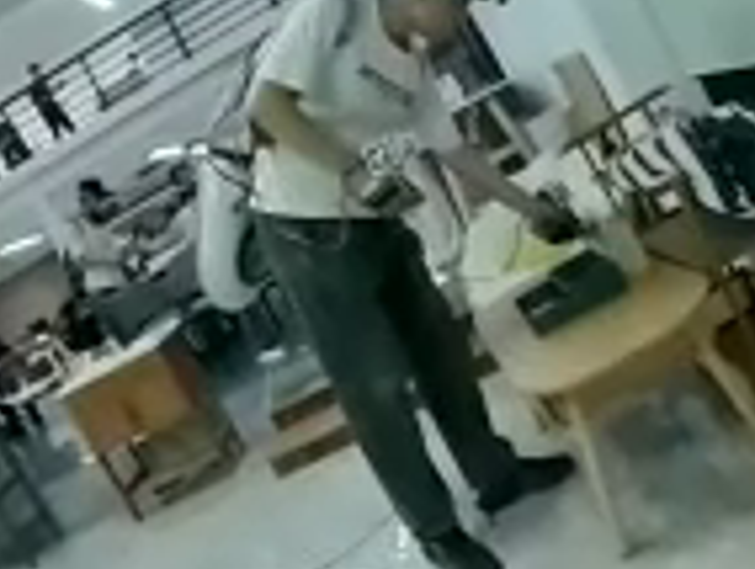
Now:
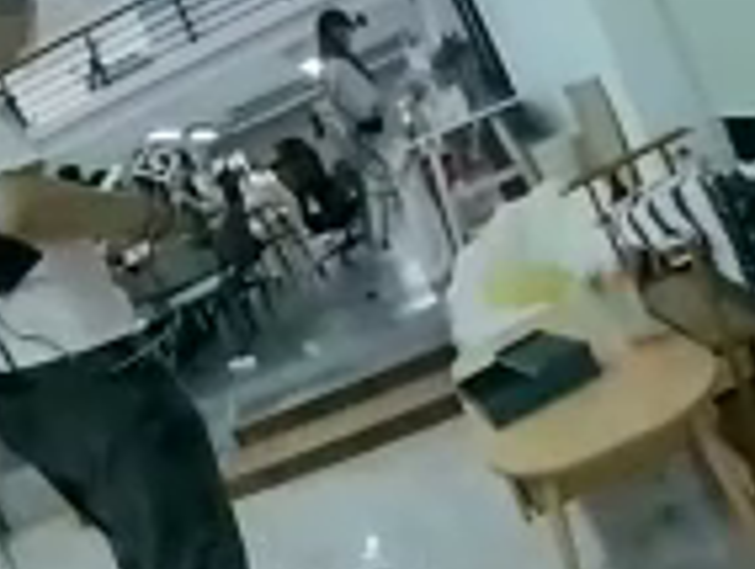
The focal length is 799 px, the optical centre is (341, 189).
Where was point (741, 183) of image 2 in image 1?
[713, 123]
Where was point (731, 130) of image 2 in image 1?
[704, 84]
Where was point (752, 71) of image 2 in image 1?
[715, 26]
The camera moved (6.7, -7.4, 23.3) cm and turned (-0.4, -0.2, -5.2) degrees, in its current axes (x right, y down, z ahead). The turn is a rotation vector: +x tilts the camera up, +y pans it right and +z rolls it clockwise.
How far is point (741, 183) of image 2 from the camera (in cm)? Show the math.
Match in image 1: (713, 123)
Lens distortion: too large to triangulate
Depth ≈ 150.3 cm
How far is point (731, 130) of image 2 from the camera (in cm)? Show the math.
Match in image 1: (704, 84)
Lens distortion: too large to triangulate
Depth ≈ 241.1 cm
